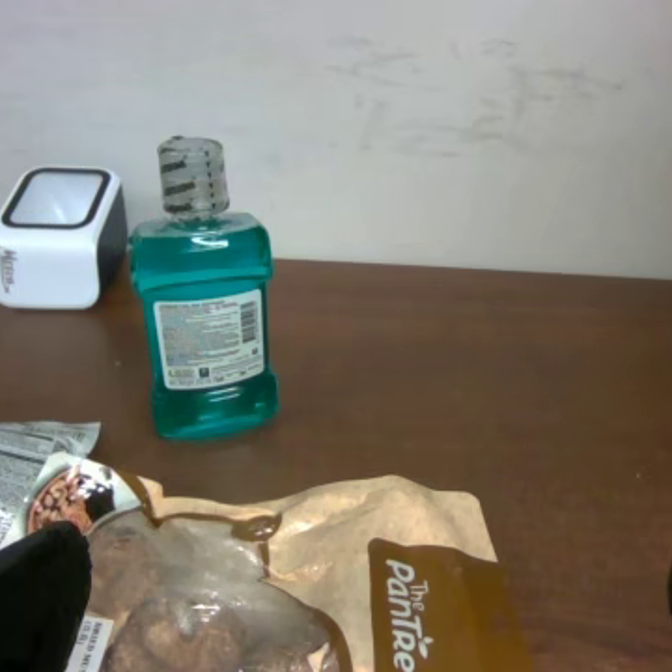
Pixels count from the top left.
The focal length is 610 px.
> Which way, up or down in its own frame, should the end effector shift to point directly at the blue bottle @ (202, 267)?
Shift down.
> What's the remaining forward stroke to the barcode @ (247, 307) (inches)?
That'd be 9.7 inches.
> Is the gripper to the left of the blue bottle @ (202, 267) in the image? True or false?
false
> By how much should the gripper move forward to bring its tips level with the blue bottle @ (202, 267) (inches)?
The blue bottle @ (202, 267): 9.2 inches.
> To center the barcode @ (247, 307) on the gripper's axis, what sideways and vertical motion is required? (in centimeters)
The gripper should go 7.5 centimeters to the left and 5.8 centimeters down.
